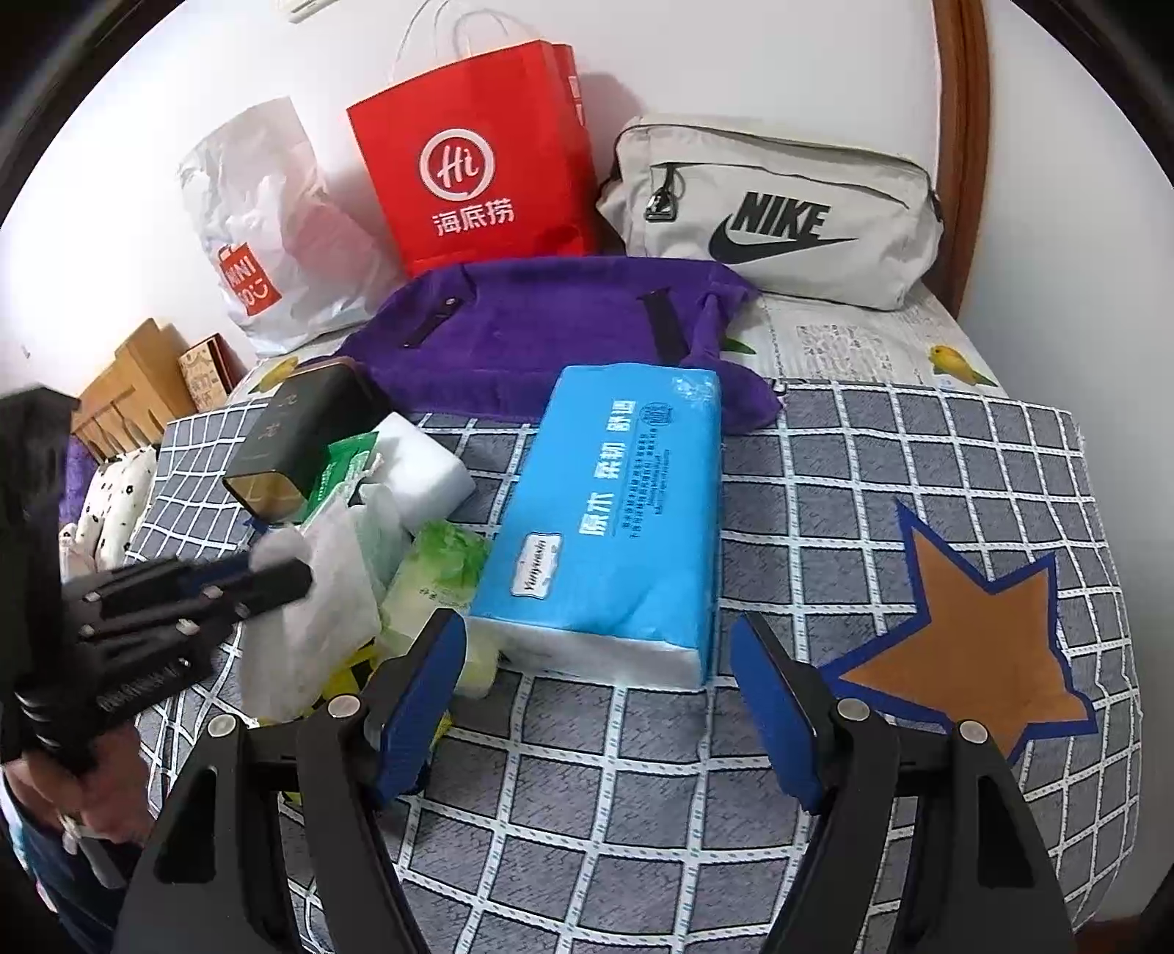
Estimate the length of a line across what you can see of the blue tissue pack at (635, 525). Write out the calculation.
Actual span ~ 9.0 cm
Opposite edges: (500, 517), (719, 531)
Apparent span = sqrt((719 - 500)**2 + (531 - 517)**2) = 219 px
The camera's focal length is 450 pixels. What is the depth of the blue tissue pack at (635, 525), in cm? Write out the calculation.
Depth = focal length * actual span / apparent span = 450 * 9.0 / 219 = 18.5 cm
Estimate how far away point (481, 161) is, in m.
0.351
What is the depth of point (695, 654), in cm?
14.7
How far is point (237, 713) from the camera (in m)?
0.194
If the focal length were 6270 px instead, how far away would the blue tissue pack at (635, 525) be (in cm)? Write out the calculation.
Depth = focal length * actual span / apparent span = 6270 * 9.0 / 219 = 257.7 cm
